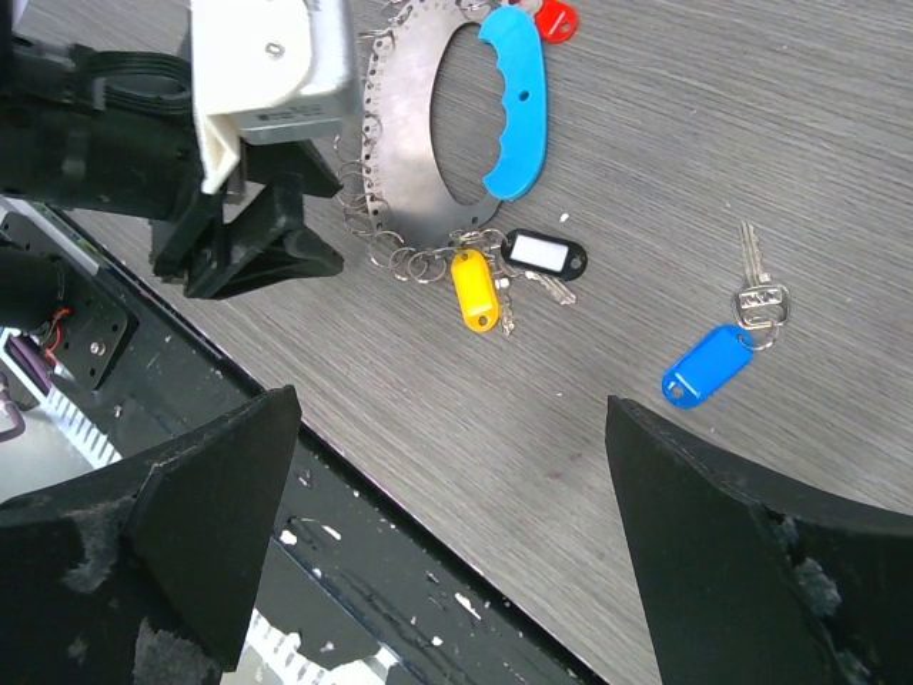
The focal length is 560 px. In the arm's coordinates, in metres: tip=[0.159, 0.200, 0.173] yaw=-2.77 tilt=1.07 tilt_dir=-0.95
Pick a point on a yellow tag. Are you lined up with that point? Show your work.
Yellow tag: at (471, 271)
Where the gripper would land if it went straight down: (577, 417)
Error right in the picture ≈ -0.056 m
Error up in the picture ≈ 0.082 m
Picture right, in the arm's axes = (cos(yaw), sin(yaw)) = (cos(-2.77), sin(-2.77)) = (-0.932, -0.363)
Picture up, in the arm's axes = (-sin(yaw), cos(yaw)) = (0.363, -0.932)
Move = error right × picture right + error up × picture up = -0.056 × (-0.932, -0.363) + 0.082 × (0.363, -0.932) = (0.082, -0.056) m
New position = tip + move = (0.159, 0.200) + (0.082, -0.056) = (0.241, 0.144) m
Length of the move = √(0.082² + (-0.056)²) = 0.099 m
Lined up (within 0.02 m)? 0.099 ≥ 0.02, so no
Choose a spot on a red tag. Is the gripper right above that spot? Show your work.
Red tag: at (562, 27)
Where the gripper would land if it went straight down: (577, 417)
Error right in the picture ≈ 0.000 m
Error up in the picture ≈ 0.221 m
Picture right, in the arm's axes = (cos(yaw), sin(yaw)) = (cos(-2.77), sin(-2.77)) = (-0.932, -0.363)
Picture up, in the arm's axes = (-sin(yaw), cos(yaw)) = (0.363, -0.932)
Move = error right × picture right + error up × picture up = 0.000 × (-0.932, -0.363) + 0.221 × (0.363, -0.932) = (0.080, -0.206) m
New position = tip + move = (0.159, 0.200) + (0.080, -0.206) = (0.239, -0.006) m
Length of the move = √(0.080² + (-0.206)²) = 0.221 m
Lined up (within 0.02 m)? 0.221 ≥ 0.02, so no
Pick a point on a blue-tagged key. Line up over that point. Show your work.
Blue-tagged key: at (723, 353)
Where the gripper would land if it went straight down: (577, 417)
Error right in the picture ≈ 0.072 m
Error up in the picture ≈ 0.030 m
Picture right, in the arm's axes = (cos(yaw), sin(yaw)) = (cos(-2.77), sin(-2.77)) = (-0.932, -0.363)
Picture up, in the arm's axes = (-sin(yaw), cos(yaw)) = (0.363, -0.932)
Move = error right × picture right + error up × picture up = 0.072 × (-0.932, -0.363) + 0.030 × (0.363, -0.932) = (-0.056, -0.054) m
New position = tip + move = (0.159, 0.200) + (-0.056, -0.054) = (0.103, 0.146) m
Length of the move = √((-0.056)² + (-0.054)²) = 0.078 m
Lined up before moving (within 0.02 m)? 0.078 ≥ 0.02, so no
